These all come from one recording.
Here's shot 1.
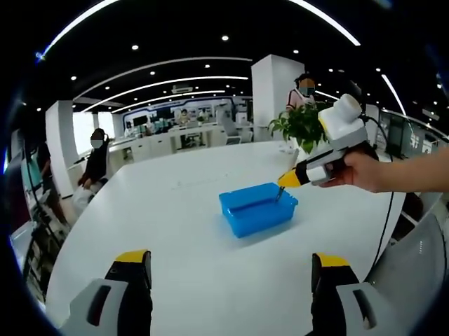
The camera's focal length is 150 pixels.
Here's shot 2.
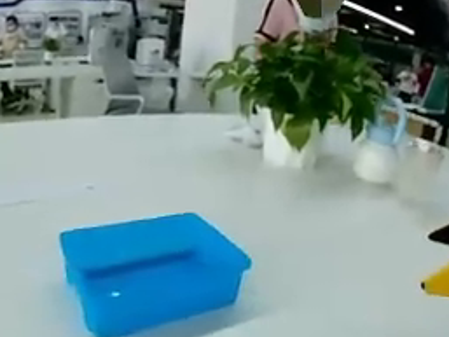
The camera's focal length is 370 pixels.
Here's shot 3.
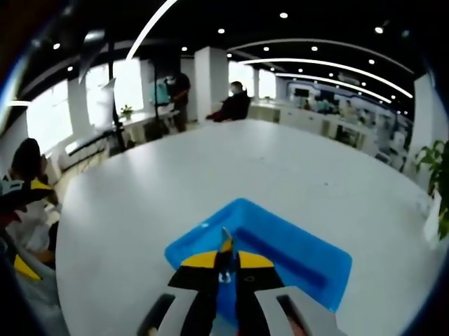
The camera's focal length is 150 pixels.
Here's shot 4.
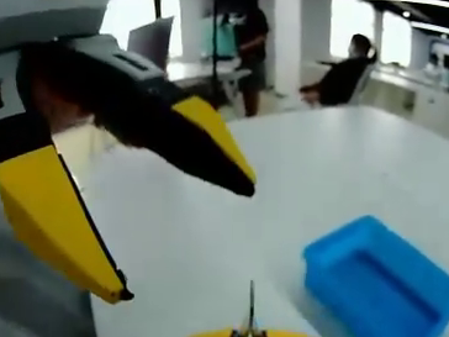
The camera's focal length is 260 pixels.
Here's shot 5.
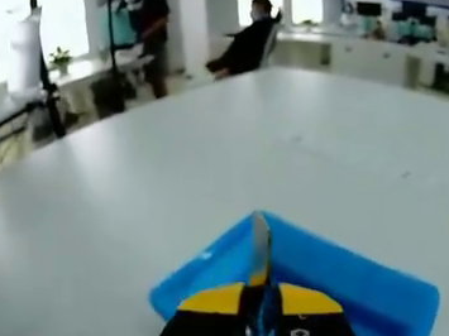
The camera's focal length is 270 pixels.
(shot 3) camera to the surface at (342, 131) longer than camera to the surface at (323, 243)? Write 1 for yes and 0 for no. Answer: 1
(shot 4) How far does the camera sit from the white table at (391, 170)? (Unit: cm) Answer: 52.4 cm.
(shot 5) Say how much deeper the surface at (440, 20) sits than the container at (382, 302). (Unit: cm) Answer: 281.7 cm.
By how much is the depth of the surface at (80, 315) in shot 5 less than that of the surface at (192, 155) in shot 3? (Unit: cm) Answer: 26.0 cm.
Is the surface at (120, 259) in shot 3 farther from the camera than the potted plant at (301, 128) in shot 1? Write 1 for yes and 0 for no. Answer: 0
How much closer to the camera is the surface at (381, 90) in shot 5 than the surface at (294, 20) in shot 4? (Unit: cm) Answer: 251.3 cm.
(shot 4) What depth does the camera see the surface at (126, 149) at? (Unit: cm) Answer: 68.6 cm.
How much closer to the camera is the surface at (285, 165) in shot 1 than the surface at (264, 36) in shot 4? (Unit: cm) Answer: 156.7 cm.
